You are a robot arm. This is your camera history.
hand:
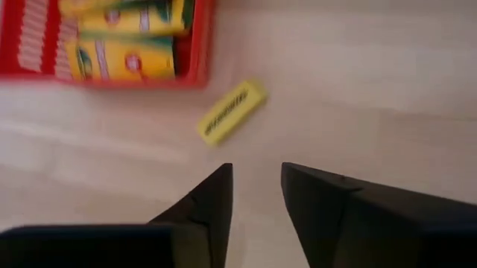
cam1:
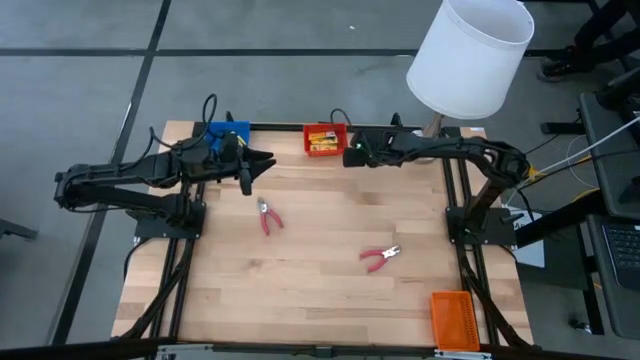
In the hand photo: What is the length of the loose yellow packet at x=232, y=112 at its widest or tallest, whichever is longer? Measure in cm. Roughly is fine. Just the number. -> 6
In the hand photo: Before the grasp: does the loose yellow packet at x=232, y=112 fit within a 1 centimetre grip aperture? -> No
